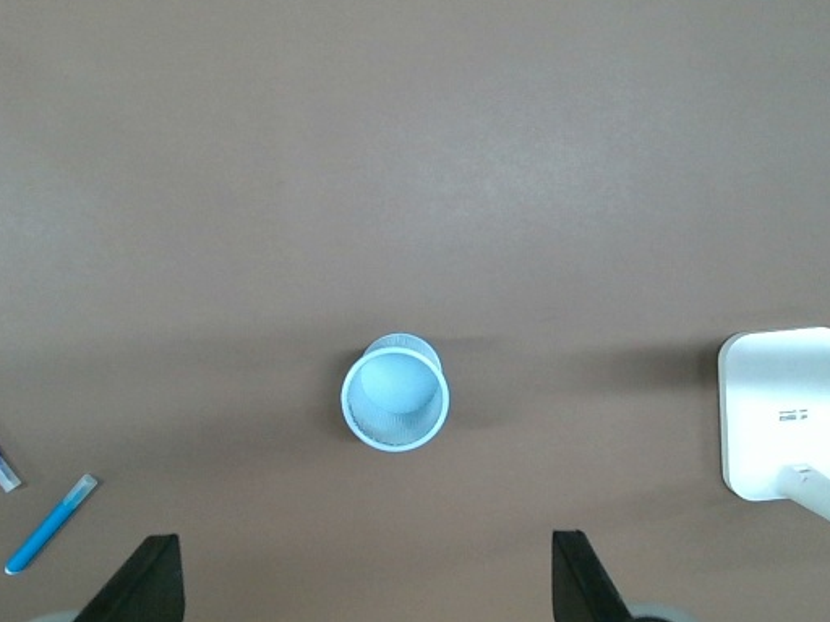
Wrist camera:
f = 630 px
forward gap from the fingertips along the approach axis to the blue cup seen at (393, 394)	43.4 cm
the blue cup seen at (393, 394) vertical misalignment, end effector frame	down by 6.7 cm
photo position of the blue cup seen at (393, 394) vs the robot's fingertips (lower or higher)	higher
